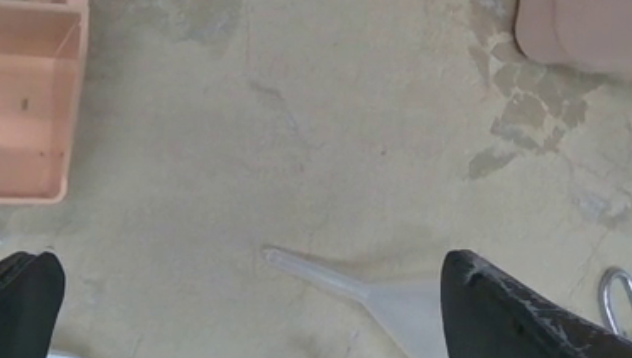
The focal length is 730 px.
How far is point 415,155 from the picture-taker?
14.95 inches

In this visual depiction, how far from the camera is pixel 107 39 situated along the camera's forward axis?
0.313 metres

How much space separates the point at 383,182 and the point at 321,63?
0.068m

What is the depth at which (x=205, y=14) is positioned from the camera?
332 mm

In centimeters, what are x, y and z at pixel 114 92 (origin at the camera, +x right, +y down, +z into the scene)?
(-8.9, -3.8, 31.5)

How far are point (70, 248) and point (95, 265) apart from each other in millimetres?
13

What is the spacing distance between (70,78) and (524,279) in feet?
0.890

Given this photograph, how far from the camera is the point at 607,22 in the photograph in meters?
0.335

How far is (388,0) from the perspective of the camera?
0.373m

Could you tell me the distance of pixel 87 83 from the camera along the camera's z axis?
31.0 centimetres

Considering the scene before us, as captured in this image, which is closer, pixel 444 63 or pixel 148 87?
pixel 148 87

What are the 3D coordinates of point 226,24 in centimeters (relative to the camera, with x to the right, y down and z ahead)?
(-4.2, -7.2, 33.6)

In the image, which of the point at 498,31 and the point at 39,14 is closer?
the point at 39,14

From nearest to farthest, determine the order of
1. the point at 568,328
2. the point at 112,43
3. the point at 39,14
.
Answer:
the point at 568,328 < the point at 39,14 < the point at 112,43

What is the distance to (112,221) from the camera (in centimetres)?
31.4

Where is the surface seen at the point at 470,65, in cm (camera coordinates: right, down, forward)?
(8.3, -6.2, 39.4)

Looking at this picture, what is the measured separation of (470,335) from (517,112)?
0.979ft

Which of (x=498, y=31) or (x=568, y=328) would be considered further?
(x=498, y=31)

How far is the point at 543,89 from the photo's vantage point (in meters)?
0.415

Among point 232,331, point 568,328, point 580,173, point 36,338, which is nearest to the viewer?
point 568,328

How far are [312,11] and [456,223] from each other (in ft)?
0.441

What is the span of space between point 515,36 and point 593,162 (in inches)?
3.49

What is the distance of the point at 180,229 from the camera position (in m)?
0.327
